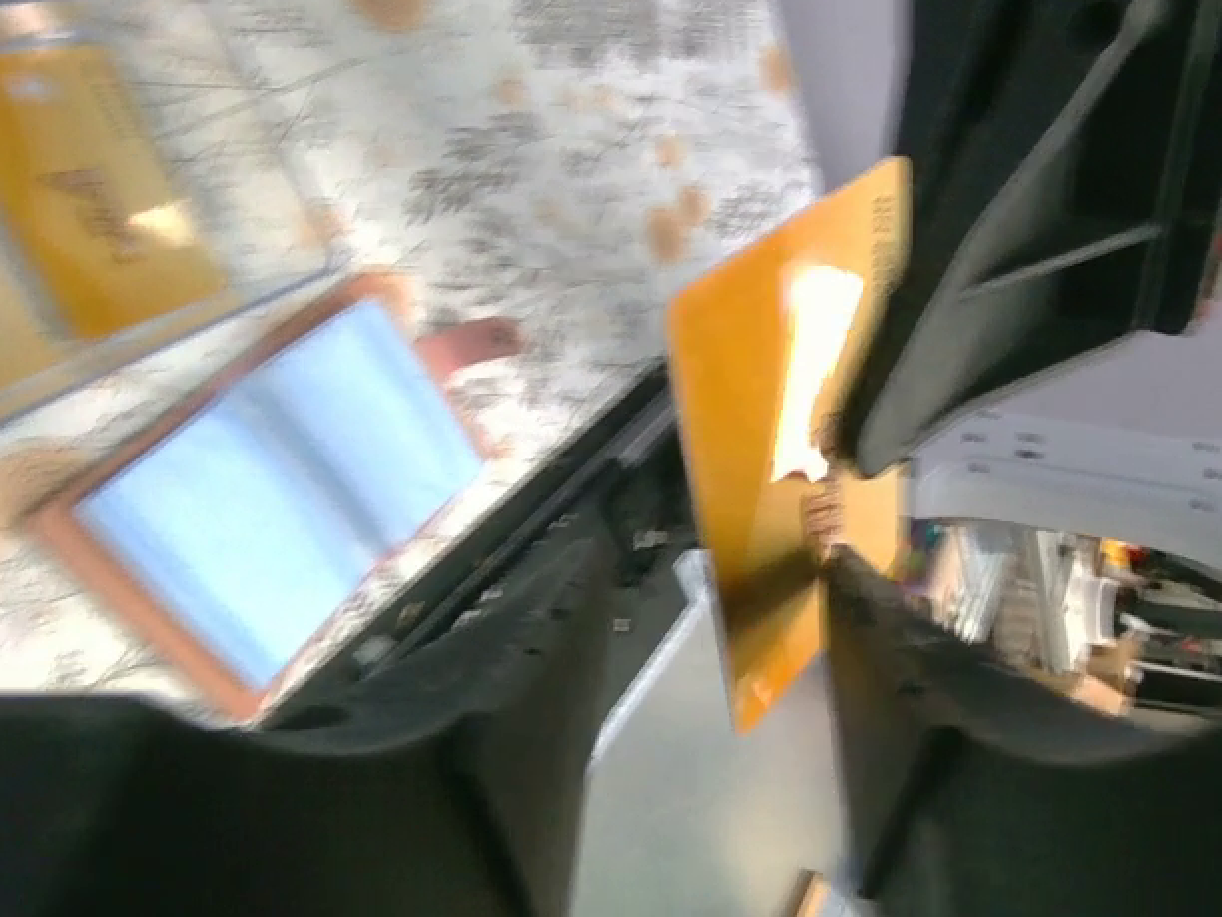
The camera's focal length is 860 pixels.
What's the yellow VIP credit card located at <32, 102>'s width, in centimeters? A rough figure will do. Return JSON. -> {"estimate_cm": 5}
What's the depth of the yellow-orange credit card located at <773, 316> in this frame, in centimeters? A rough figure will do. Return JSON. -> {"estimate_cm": 12}
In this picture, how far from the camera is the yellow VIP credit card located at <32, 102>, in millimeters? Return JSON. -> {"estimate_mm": 268}
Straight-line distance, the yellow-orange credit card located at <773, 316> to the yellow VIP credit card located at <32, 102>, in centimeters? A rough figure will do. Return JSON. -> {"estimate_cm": 28}
